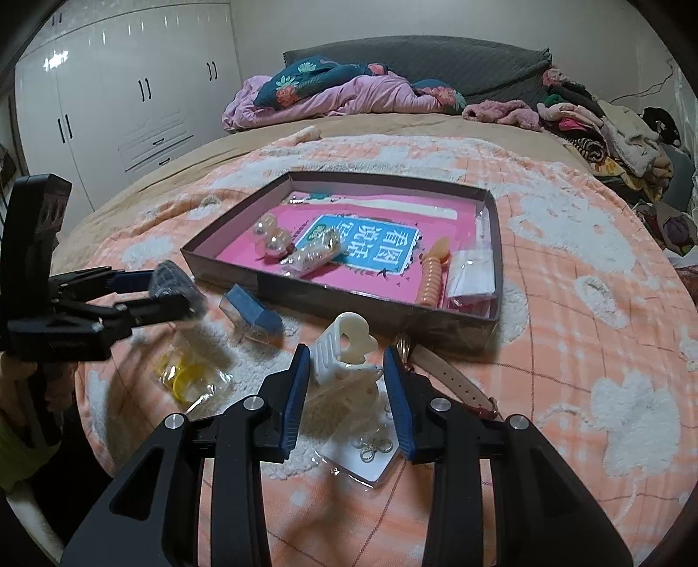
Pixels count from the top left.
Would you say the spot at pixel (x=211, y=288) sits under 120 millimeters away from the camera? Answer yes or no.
no
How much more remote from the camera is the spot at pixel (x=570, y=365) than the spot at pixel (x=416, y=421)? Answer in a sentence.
It's 73 millimeters farther away.
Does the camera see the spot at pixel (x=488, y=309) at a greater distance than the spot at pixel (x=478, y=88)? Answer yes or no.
no
